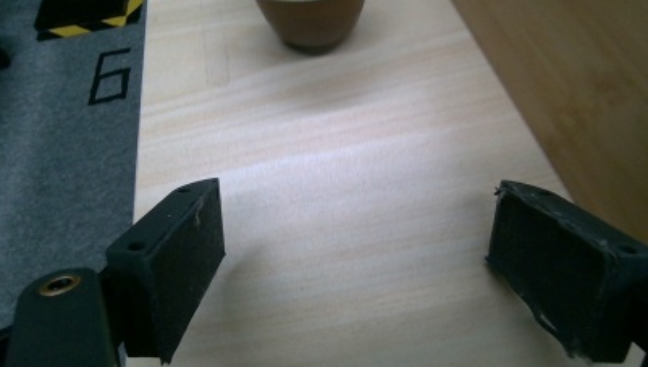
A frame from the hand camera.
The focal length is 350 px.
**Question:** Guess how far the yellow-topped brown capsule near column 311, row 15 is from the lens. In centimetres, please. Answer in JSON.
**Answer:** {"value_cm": 12.0}

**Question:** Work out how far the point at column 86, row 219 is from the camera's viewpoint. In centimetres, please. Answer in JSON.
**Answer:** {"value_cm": 81.7}

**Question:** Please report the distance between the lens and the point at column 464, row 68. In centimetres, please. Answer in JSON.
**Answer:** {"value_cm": 13.5}

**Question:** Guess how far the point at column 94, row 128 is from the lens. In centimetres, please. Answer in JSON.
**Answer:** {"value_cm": 93.9}

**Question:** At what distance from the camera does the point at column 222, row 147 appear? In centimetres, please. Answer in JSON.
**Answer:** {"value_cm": 13.1}

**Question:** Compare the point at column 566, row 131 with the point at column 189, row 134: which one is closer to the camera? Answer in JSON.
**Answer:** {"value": "point at column 566, row 131"}

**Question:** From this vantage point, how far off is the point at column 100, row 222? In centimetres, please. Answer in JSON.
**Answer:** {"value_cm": 80.9}

